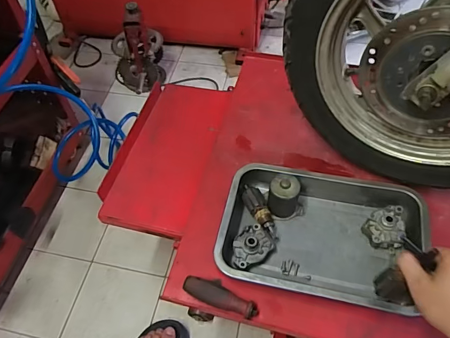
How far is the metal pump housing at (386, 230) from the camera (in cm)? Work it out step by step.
Opposite edges: (390, 205), (390, 250)
Physical span ≈ 7.3 cm
Span in pixels = 250 − 205 = 45 px
Focal length ≈ 380 px
Depth = focal length × physical span / span in pixels = 380 × 7.3 / 45 = 61.6 cm
